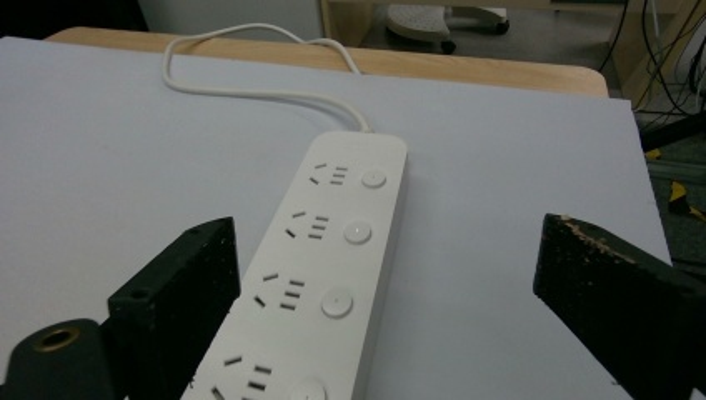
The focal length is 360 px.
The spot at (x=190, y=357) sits 7.2 cm from the camera.
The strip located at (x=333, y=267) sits 18.4 cm from the camera.
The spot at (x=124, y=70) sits 41.5 cm from the camera.
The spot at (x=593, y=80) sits 35.9 cm from the camera.
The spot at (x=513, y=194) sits 24.6 cm from the camera.
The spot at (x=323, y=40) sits 44.9 cm from the camera.
